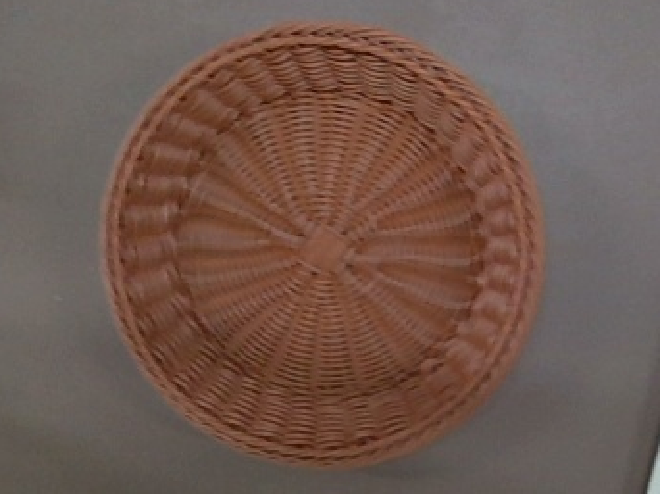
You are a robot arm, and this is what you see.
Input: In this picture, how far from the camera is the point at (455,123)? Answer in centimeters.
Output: Around 49.4 cm.
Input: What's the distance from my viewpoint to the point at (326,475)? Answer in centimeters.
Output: Around 55.9 cm.
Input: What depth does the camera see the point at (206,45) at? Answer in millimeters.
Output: Around 550 mm.
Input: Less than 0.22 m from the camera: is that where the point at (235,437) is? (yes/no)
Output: No.
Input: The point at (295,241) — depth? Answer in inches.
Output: Around 21.1 in.
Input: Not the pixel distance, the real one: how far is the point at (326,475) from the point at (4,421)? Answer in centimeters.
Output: Around 25.4 cm.
